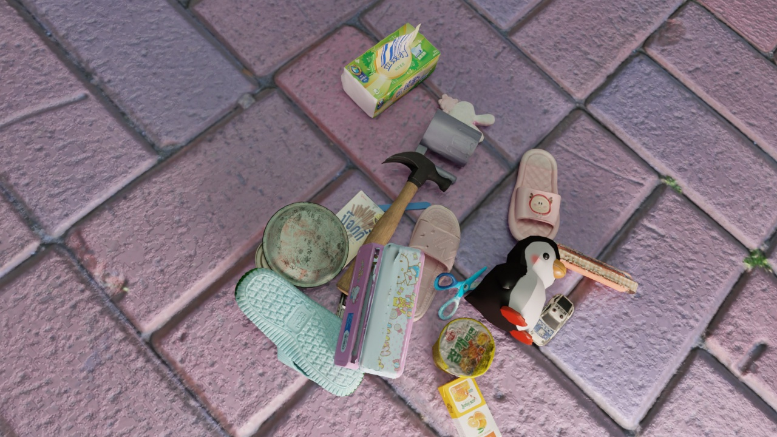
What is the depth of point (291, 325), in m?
0.93
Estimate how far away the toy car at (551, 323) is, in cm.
105.5
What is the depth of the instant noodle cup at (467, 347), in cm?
97.1
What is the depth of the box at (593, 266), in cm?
109.9
